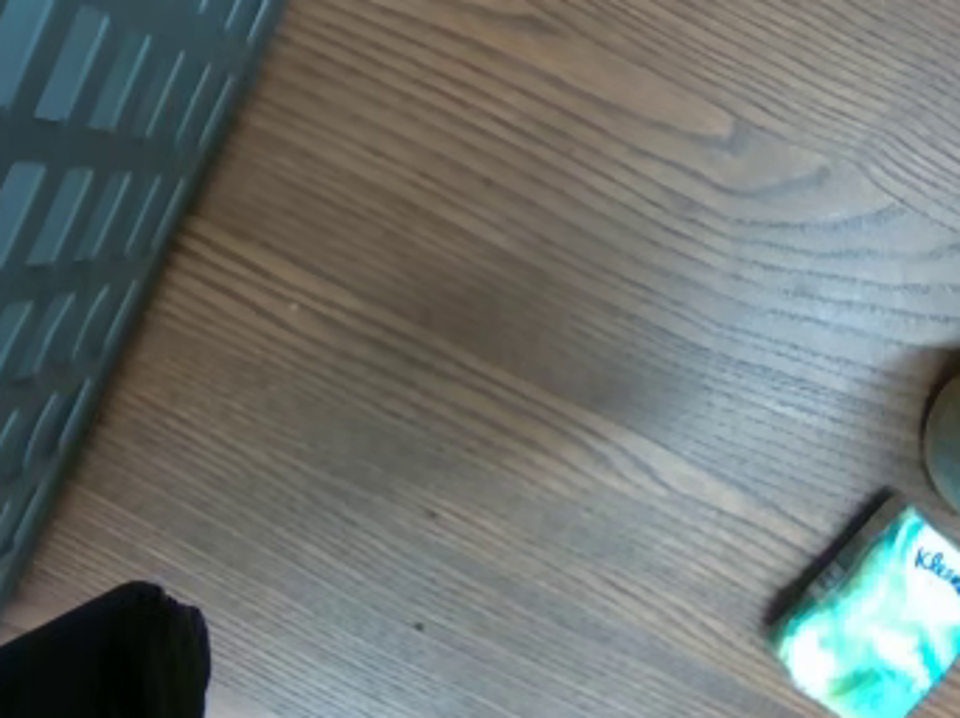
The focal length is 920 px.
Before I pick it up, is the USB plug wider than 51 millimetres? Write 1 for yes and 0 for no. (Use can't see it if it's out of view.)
can't see it

I'm curious how wide the tissue pack is. (Use can't see it if it's out of view.)
About 74 millimetres.

